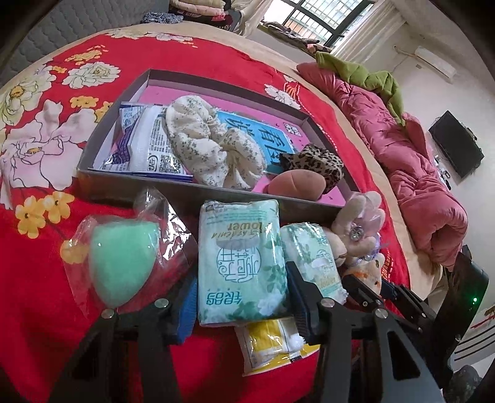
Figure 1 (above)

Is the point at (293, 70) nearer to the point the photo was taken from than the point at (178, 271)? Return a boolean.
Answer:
false
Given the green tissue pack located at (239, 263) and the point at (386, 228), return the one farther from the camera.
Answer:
point at (386, 228)
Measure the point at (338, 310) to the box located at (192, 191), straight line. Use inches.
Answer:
4.1
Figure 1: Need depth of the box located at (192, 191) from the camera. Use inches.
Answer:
4.6
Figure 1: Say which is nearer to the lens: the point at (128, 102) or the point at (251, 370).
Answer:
point at (251, 370)
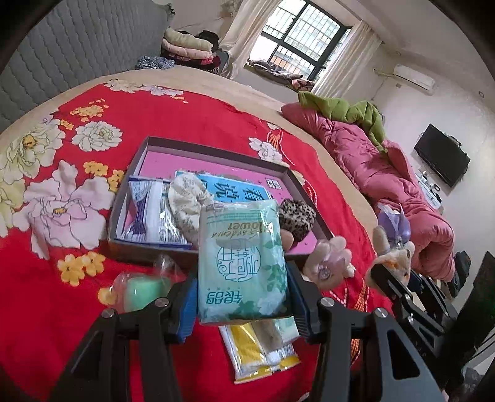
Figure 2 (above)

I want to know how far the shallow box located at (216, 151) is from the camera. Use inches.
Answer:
13.3
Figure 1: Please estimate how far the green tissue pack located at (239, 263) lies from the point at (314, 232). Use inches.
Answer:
3.0
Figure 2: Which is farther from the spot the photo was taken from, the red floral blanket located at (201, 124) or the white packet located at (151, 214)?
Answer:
red floral blanket
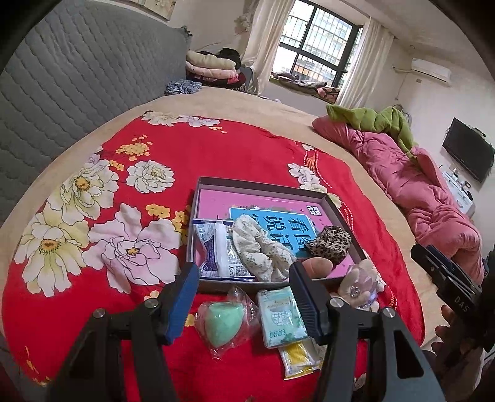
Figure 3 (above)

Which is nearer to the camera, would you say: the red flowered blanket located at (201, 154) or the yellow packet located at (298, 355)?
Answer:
yellow packet
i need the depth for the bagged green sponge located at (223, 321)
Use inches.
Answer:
6.8
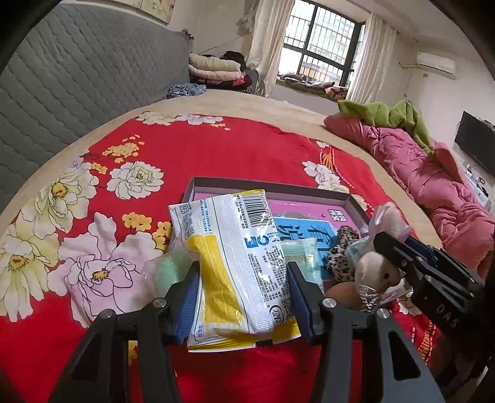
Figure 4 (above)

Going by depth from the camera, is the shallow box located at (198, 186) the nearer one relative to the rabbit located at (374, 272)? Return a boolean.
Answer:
false
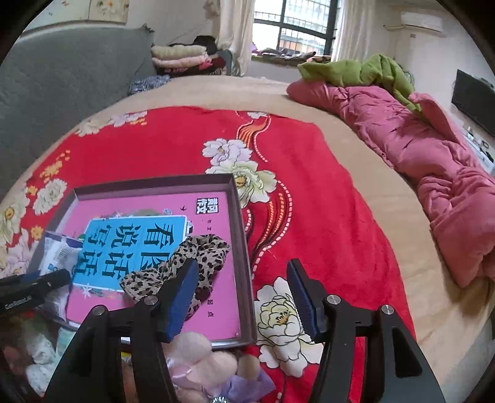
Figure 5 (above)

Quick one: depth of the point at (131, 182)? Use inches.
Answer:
10.3
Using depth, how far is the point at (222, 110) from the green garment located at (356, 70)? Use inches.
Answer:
28.2
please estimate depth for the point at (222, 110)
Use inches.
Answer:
19.9
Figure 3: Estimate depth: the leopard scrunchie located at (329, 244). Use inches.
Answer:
10.8
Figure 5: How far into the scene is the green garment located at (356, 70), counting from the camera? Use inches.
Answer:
23.8
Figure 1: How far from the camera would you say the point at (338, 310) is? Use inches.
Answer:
2.7
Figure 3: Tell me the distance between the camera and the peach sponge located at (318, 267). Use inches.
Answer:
9.7
